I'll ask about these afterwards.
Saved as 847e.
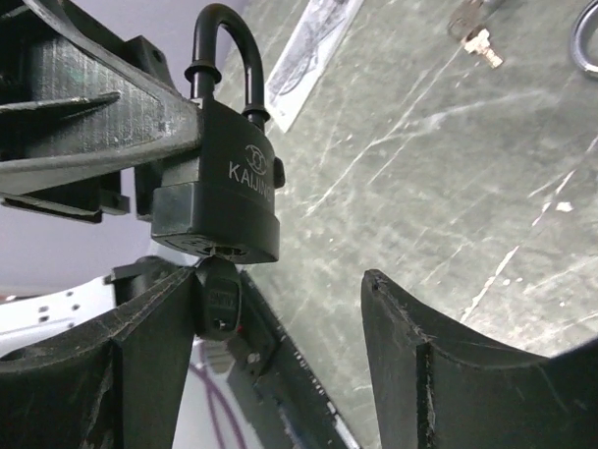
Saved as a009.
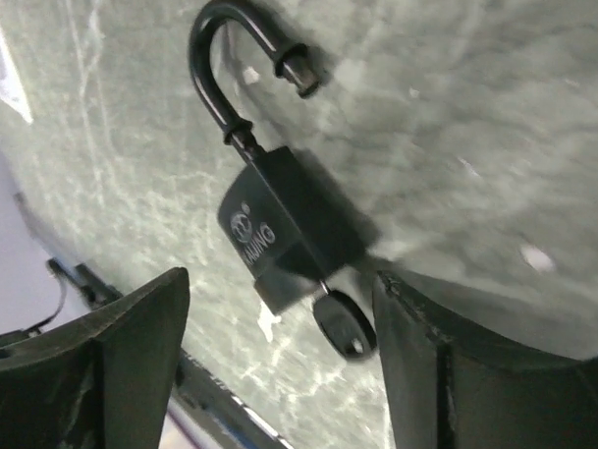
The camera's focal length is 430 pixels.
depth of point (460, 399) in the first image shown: 2.3 inches
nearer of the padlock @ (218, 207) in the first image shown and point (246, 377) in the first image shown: the padlock @ (218, 207) in the first image shown
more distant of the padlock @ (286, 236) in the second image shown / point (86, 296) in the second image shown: point (86, 296) in the second image shown
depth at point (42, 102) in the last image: 13.4 inches
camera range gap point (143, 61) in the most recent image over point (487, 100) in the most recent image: 4.0 inches
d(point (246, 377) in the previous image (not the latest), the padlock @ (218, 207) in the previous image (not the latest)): 16.3 inches
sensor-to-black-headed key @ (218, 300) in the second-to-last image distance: 5.6 inches
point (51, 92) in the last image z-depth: 12.3 inches
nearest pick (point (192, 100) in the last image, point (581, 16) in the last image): point (581, 16) in the last image
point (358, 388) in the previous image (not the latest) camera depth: 14.9 inches
